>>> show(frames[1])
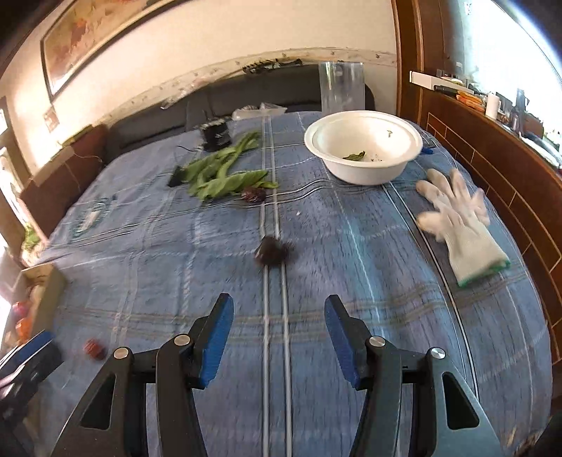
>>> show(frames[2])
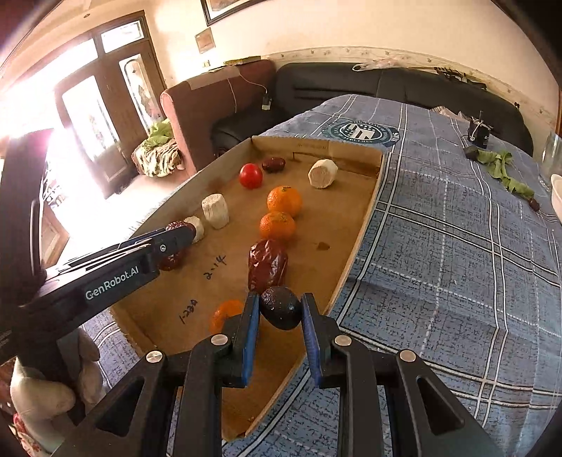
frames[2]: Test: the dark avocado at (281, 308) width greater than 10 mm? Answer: Yes.
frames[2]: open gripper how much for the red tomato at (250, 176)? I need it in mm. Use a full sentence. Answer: A grasp on the red tomato at (250, 176) requires a jaw opening of about 30 mm.
